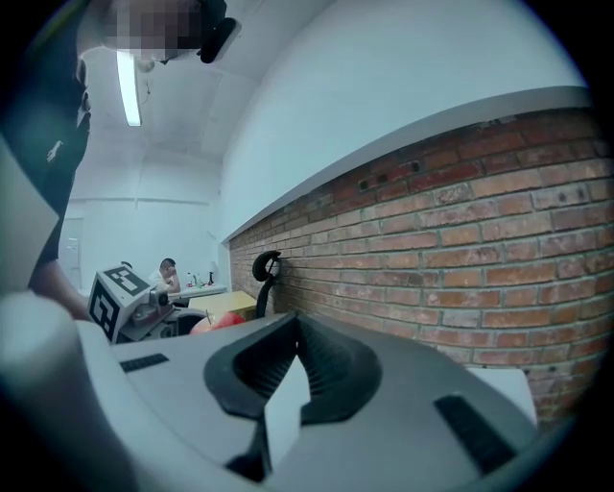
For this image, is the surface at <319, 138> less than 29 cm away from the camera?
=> no
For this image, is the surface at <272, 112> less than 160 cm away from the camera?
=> yes
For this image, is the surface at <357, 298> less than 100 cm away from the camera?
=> yes
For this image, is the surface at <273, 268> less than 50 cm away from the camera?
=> no
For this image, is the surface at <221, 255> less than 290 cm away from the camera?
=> yes
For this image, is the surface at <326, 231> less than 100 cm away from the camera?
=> yes
